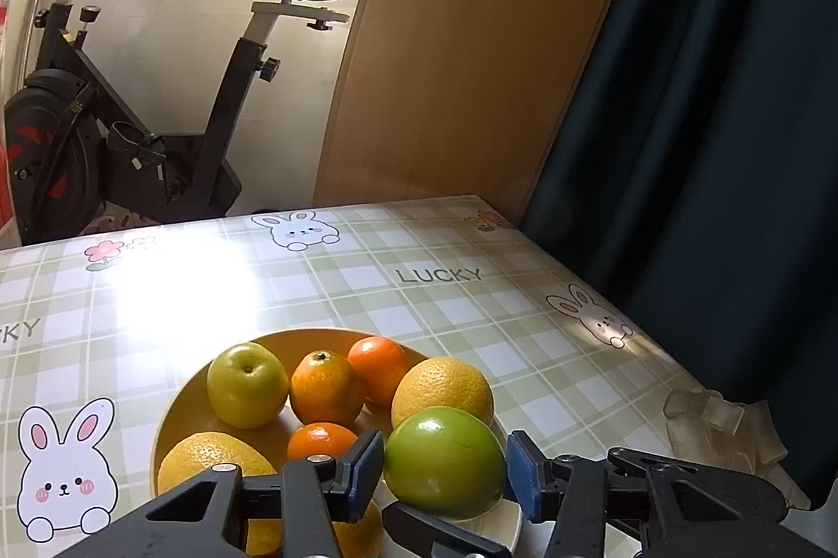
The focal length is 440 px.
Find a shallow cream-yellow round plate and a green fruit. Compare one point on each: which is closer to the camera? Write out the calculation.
Shallow cream-yellow round plate: at (189, 415), depth ≈ 20.0 cm
Green fruit: at (443, 459), depth ≈ 13.7 cm
Compare the depths: 13.7 < 20.0
Closer to the camera: green fruit
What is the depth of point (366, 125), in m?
0.52
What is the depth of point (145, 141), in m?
0.60
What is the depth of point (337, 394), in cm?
21.5
